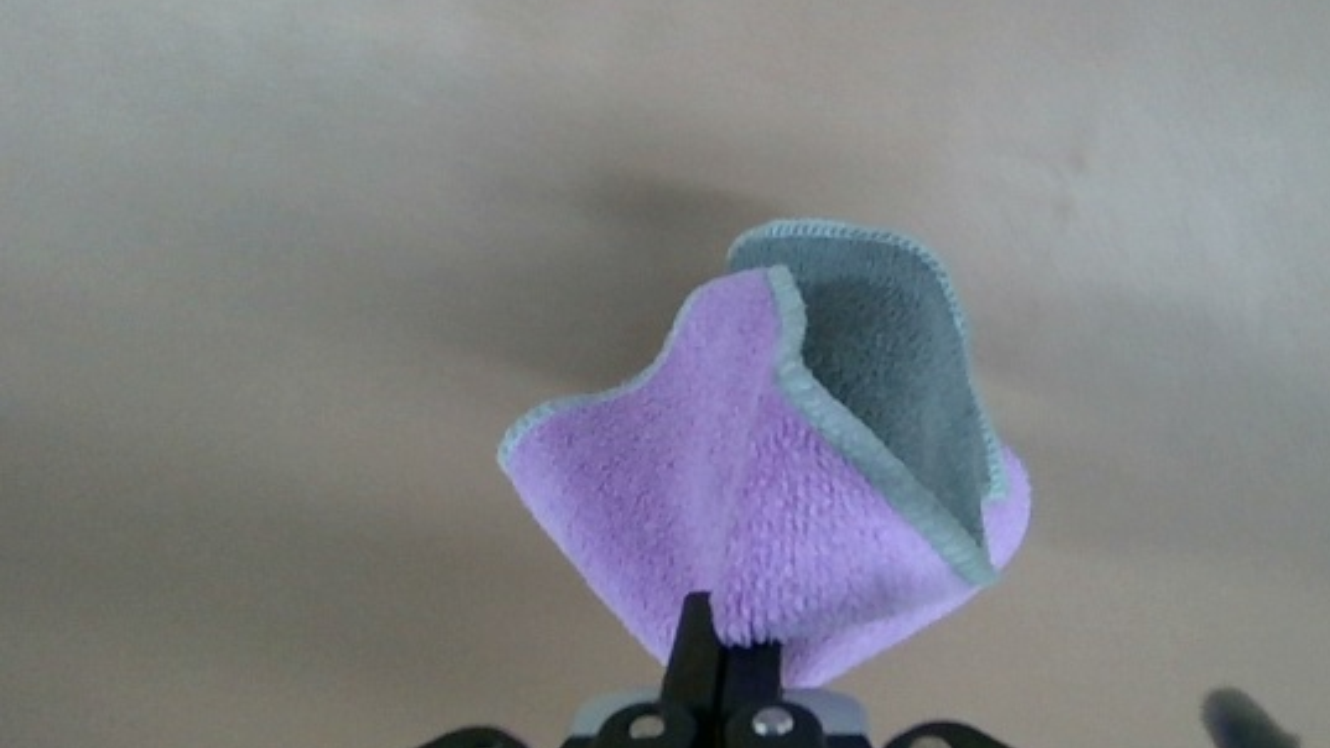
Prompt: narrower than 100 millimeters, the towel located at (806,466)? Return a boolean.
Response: true

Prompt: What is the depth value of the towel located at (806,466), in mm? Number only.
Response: 149

